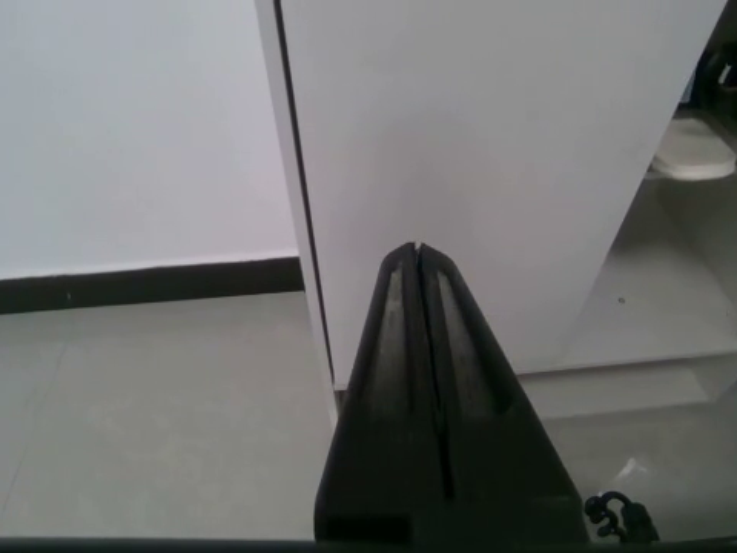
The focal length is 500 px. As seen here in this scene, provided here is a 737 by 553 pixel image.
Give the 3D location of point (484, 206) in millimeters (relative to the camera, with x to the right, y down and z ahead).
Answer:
(71, -43, 308)

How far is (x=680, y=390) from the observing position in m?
0.584

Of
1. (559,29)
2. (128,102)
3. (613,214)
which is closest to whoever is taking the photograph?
(559,29)

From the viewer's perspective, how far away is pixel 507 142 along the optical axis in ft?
0.905

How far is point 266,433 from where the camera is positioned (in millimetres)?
549

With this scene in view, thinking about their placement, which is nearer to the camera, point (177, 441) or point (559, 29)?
point (559, 29)

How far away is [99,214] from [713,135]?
57.8cm

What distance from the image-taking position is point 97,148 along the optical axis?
1.635 ft

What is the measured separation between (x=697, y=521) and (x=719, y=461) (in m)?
0.078

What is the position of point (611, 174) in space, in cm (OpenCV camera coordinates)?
(14.7, -6.2, 30.0)

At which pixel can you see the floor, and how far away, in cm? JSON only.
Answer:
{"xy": [88, 401], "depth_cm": 57.3}

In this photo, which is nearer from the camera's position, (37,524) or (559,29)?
(559,29)

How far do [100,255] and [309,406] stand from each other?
0.302m

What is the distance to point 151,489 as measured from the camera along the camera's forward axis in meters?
0.514

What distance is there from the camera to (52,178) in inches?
20.35

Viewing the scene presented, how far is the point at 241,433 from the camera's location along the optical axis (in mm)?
549

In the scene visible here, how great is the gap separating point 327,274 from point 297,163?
89mm

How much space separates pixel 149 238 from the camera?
57.9 centimetres
